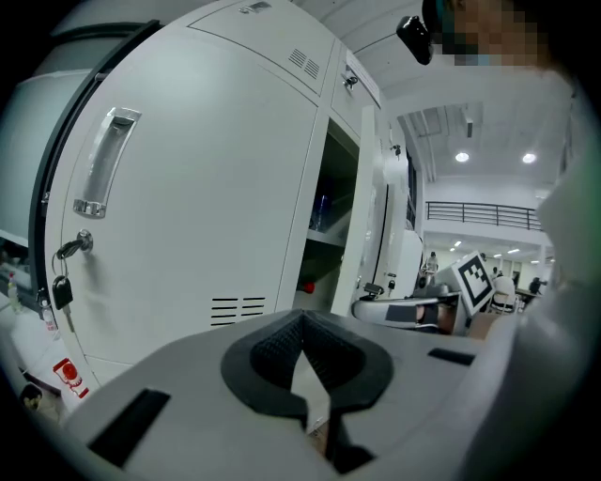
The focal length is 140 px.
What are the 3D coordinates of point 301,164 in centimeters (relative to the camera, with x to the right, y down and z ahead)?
(0.2, -10.8, 18.8)

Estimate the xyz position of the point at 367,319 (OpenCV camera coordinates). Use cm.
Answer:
(8.3, 9.9, 15.3)

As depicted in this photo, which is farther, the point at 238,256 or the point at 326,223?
the point at 326,223

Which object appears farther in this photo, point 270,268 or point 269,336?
point 270,268

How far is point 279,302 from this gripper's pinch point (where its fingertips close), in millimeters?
94

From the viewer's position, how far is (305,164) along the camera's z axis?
7.57 inches

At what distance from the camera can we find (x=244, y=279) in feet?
0.51

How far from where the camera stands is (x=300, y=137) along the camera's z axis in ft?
0.60

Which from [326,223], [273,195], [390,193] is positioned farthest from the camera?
[326,223]

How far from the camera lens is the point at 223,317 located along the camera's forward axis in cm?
14.2

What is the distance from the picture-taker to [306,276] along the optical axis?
0.55 m

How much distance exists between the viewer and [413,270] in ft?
2.34

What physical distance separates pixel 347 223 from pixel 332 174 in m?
0.18

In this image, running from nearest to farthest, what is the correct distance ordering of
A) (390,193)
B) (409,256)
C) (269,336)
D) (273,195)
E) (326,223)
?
(269,336)
(273,195)
(390,193)
(326,223)
(409,256)

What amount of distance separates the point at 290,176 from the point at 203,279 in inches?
6.37

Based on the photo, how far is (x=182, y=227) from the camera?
0.11 metres

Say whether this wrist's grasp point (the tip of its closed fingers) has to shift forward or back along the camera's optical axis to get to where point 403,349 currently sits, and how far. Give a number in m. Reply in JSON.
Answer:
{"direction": "back", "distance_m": 0.067}

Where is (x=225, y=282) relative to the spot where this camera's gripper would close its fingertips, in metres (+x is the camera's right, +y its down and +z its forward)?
(-0.090, -0.007, 0.032)

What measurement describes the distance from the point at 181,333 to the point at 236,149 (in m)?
0.21

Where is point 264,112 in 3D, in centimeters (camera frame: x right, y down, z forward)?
(-4.7, -16.5, 14.3)

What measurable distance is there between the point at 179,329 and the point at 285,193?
0.20 meters

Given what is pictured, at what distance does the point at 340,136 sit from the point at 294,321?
33.8 centimetres

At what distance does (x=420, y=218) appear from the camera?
4.67 m

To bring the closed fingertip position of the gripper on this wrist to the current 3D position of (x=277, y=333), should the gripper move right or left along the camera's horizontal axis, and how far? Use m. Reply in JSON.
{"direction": "left", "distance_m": 0.021}

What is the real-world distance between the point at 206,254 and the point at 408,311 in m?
0.23

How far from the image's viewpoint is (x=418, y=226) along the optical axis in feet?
15.36

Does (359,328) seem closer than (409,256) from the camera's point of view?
Yes
